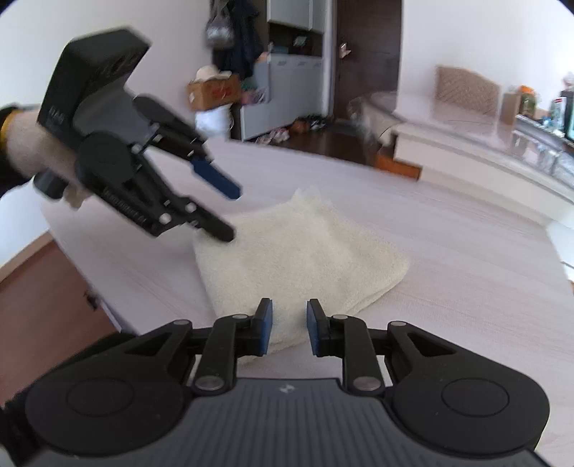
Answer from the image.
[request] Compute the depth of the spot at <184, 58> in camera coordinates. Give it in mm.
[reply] ~1639 mm
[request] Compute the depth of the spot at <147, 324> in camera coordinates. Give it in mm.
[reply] ~172 mm
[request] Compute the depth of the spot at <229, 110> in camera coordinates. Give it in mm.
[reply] ~1975 mm
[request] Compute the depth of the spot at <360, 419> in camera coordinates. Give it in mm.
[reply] ~43 mm
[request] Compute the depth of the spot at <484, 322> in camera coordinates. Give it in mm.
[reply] ~167 mm
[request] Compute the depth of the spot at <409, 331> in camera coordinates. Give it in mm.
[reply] ~83 mm
